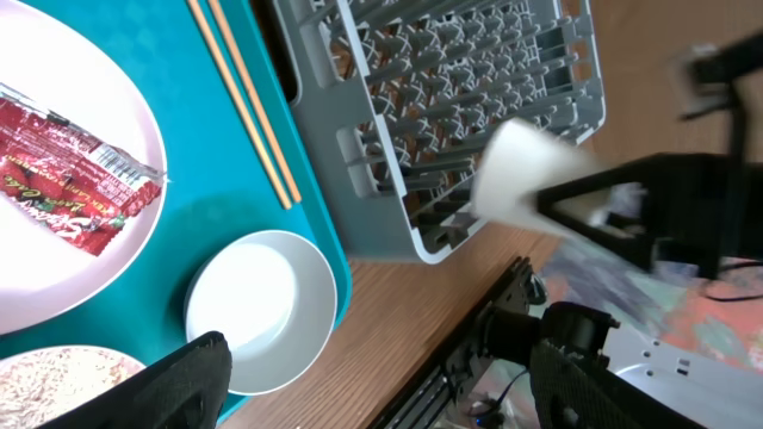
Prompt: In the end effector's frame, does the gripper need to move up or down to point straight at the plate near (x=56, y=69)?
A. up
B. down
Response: A

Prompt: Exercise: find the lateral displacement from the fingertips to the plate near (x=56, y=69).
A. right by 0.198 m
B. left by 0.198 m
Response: B

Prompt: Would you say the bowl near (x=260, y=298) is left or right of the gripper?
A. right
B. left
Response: B

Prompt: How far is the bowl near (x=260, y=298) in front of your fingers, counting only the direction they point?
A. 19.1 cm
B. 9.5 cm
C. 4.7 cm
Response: A

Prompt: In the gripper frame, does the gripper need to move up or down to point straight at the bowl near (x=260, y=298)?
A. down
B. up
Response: A

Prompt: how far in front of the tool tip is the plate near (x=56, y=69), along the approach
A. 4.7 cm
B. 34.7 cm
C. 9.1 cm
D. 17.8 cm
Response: D

